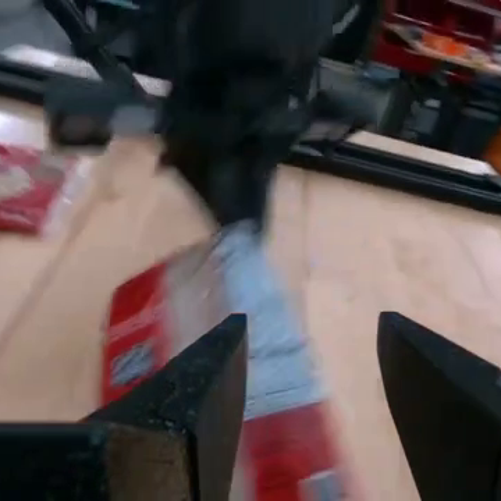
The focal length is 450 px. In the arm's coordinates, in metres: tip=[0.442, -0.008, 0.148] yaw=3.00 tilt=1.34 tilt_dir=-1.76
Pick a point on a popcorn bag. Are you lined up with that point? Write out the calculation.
Popcorn bag: at (212, 283)
Where the gripper would land if it went straight down: (267, 444)
Error right in the image ≈ -0.024 m
Error up in the image ≈ 0.077 m
Image right, in the arm's axes = (cos(yaw), sin(yaw)) = (cos(3.00), sin(3.00)) = (-0.990, 0.141)
Image up, in the arm's axes = (-sin(yaw), cos(yaw)) = (-0.141, -0.990)
Move = error right × image right + error up × image up = -0.024 × (-0.990, 0.141) + 0.077 × (-0.141, -0.990) = (0.013, -0.080) m
Target = tip + move = (0.442, -0.008) + (0.013, -0.080) = (0.455, -0.088) m
Distance to move = √(0.013² + (-0.080)²) = 0.081 m
Lined up (within 0.02 m)? 0.081 ≥ 0.02, so no
